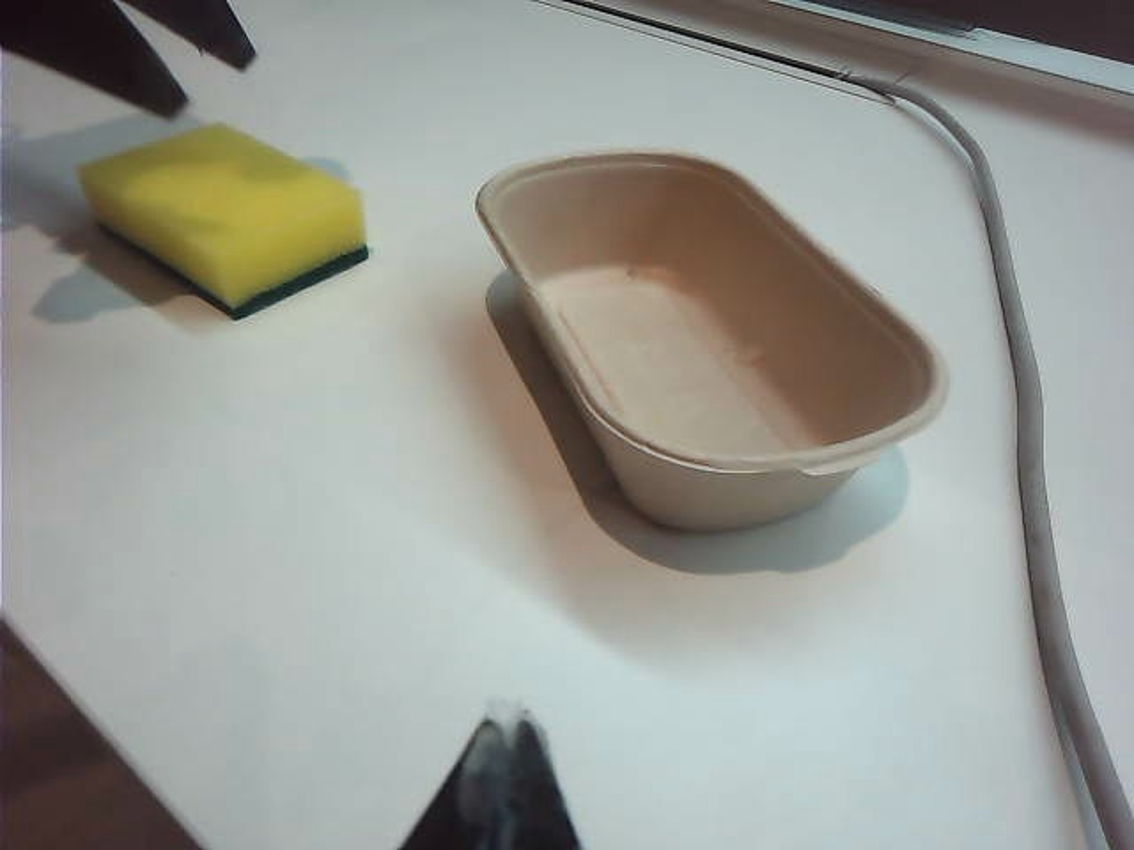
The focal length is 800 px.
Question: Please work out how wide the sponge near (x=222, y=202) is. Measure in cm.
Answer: 10.6 centimetres

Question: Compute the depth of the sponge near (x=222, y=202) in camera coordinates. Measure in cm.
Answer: 32.6 centimetres

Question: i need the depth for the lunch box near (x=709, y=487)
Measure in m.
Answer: 0.220 metres

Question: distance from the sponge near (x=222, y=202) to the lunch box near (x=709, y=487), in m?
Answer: 0.234 metres

